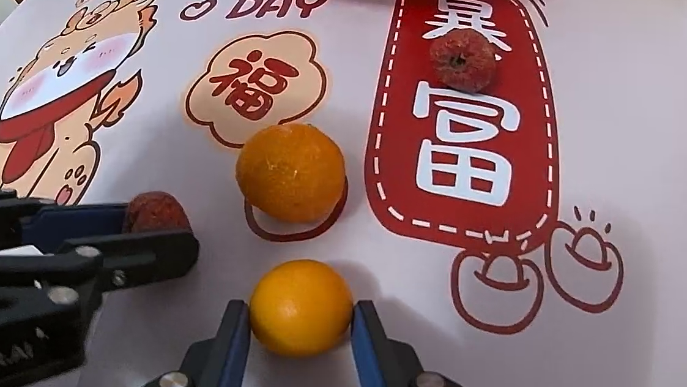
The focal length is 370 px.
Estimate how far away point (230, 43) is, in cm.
22.0
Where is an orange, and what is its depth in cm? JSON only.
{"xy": [303, 301], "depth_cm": 11.0}
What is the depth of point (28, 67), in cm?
28.8
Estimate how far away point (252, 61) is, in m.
0.207
